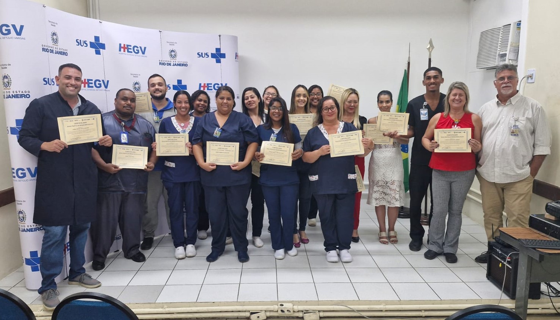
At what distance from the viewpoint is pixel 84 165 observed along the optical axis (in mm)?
2902

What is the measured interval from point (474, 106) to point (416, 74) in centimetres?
88

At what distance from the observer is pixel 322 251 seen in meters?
3.73

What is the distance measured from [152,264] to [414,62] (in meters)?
4.24

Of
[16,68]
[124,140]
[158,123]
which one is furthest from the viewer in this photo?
[158,123]

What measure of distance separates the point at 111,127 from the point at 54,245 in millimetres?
1071

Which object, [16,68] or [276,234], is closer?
[16,68]

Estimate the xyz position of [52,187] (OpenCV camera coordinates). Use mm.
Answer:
(-1708, 209, 2748)

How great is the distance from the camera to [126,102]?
3.25 m

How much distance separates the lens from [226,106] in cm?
327

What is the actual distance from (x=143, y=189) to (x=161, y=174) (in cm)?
26

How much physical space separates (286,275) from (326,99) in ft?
5.24

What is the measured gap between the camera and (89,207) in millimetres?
2930

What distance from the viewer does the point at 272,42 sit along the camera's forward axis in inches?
202

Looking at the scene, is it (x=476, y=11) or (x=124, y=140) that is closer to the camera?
(x=124, y=140)

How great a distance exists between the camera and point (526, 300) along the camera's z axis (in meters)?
2.41

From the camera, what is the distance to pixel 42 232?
2988 mm

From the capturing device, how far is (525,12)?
11.7 ft

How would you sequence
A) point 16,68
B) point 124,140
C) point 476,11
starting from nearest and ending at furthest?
point 16,68 < point 124,140 < point 476,11

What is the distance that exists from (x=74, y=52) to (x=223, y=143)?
1.55m

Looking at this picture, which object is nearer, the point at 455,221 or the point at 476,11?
the point at 455,221

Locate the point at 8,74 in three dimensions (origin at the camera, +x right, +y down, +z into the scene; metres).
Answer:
(-2.03, -0.64, 2.74)

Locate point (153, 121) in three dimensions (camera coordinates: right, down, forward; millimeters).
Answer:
(-1328, -401, 3852)
